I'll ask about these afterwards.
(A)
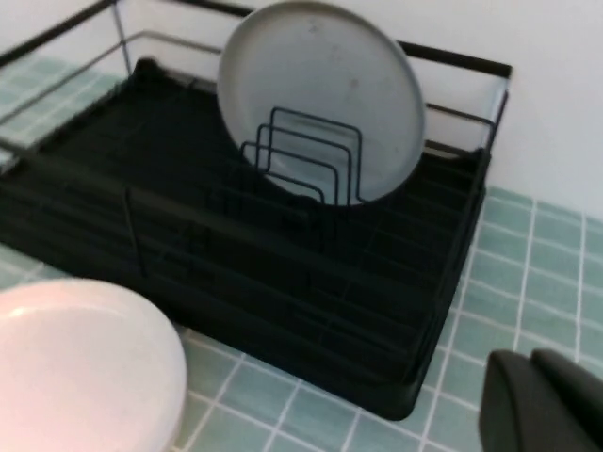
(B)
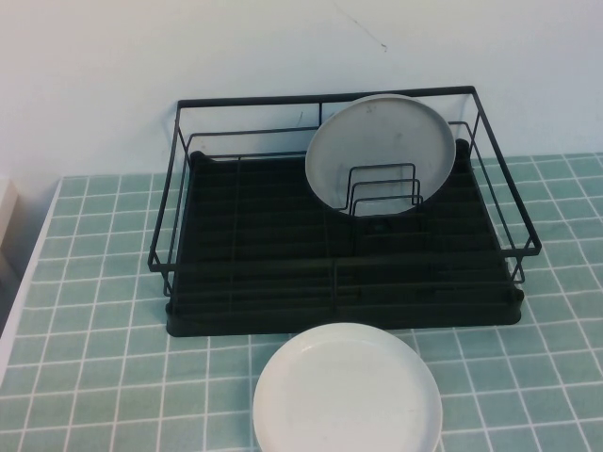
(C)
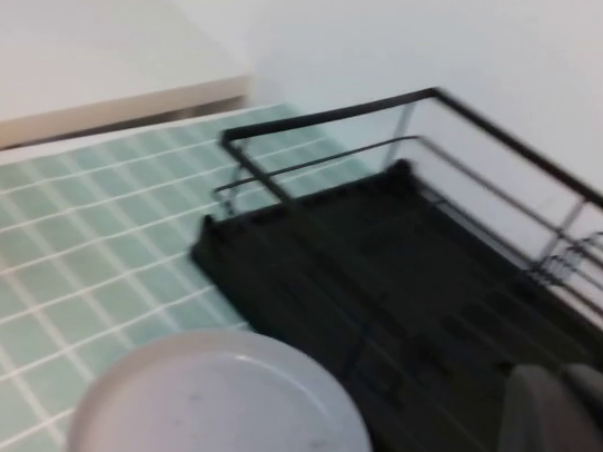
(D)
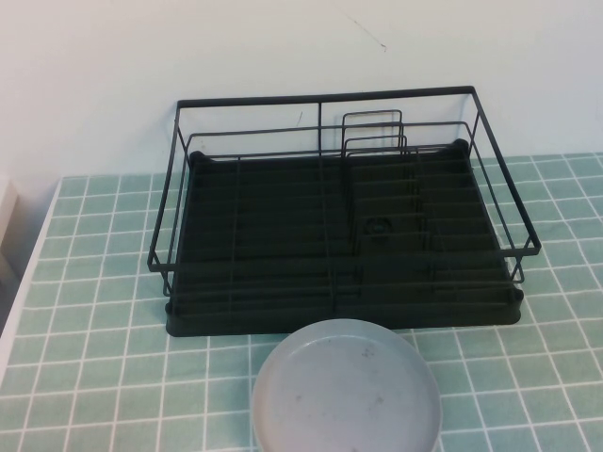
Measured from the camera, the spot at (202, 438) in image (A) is 36.2cm away.
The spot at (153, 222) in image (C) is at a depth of 60.1cm.
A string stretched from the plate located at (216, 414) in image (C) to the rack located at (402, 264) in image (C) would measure 26.8cm.
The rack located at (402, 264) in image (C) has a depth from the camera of 64.7cm.
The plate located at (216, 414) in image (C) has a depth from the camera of 44.4cm.
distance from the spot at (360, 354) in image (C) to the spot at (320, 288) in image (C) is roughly 7.8cm
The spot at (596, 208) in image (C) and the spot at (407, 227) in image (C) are 17.5cm apart.
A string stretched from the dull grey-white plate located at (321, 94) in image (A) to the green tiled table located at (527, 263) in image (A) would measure 23.3cm.
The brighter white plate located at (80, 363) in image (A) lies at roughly 38.3cm from the camera.
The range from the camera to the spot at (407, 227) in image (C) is 69.7cm.
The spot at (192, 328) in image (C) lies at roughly 51.7cm from the camera.
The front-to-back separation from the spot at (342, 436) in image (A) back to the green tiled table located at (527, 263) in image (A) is 11.8cm.
